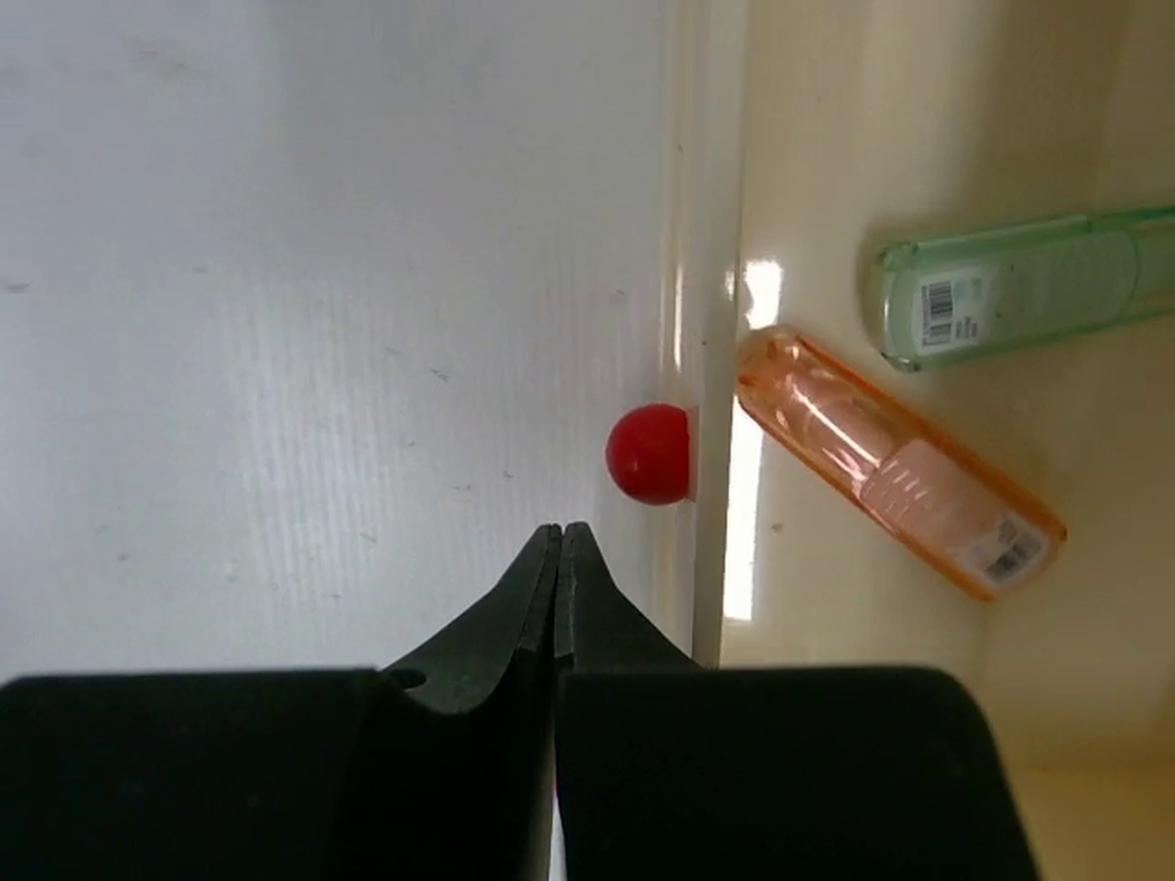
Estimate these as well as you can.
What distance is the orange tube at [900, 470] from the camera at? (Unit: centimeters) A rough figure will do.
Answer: 17 cm
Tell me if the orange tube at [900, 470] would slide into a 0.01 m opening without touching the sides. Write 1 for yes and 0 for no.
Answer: 0
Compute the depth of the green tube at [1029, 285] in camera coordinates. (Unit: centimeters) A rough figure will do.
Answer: 16 cm
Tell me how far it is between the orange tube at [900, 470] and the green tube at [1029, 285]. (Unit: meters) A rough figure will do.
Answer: 0.05 m
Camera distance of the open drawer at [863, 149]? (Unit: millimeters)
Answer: 152 mm
